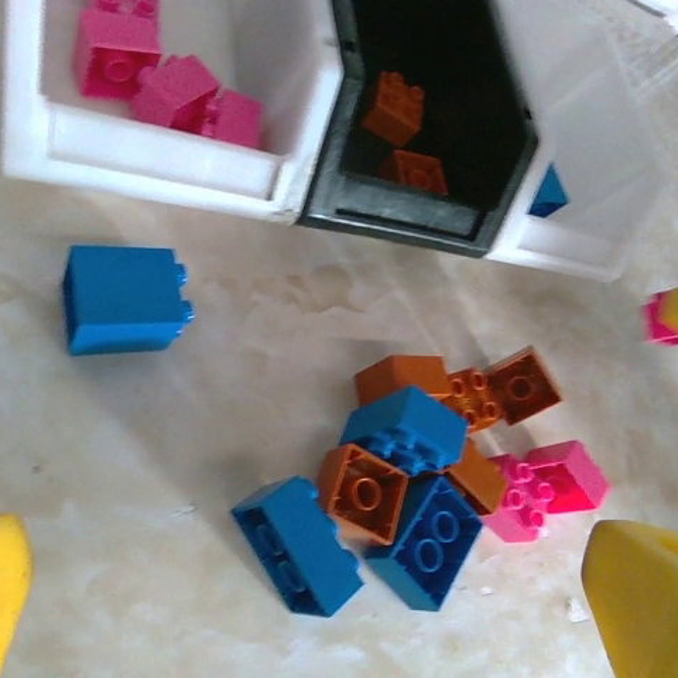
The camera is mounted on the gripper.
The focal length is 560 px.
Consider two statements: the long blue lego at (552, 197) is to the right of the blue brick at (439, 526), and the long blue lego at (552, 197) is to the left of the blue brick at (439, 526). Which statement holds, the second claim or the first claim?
the first claim

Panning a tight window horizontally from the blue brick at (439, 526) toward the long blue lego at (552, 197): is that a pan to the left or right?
right

